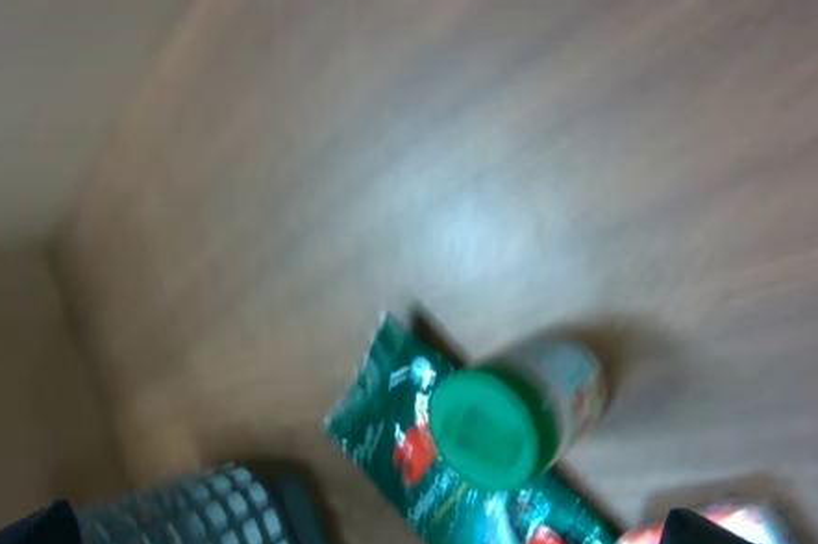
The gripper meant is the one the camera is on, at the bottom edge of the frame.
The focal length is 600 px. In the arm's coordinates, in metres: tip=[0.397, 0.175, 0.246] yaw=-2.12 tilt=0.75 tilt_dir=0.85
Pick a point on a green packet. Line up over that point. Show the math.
Green packet: at (487, 530)
Going straight down, the gripper lands at: (746, 268)
Gap right in the picture ~ -0.117 m
Gap up in the picture ~ -0.197 m
Picture right, in the arm's axes = (cos(yaw), sin(yaw)) = (cos(-2.12), sin(-2.12)) = (-0.522, -0.853)
Picture up, in the arm's axes = (-sin(yaw), cos(yaw)) = (0.853, -0.522)
Move = gap right * picture right + gap up * picture up = -0.117 * (-0.522, -0.853) + (-0.197) * (0.853, -0.522) = (-0.107, 0.203) m
New position = tip + move = (0.397, 0.175) + (-0.107, 0.203) = (0.290, 0.378) m
Length of the move = sqrt((-0.107)**2 + 0.203**2) = 0.229 m
Lined up before moving (within 0.02 m)? 0.229 >= 0.02, so no
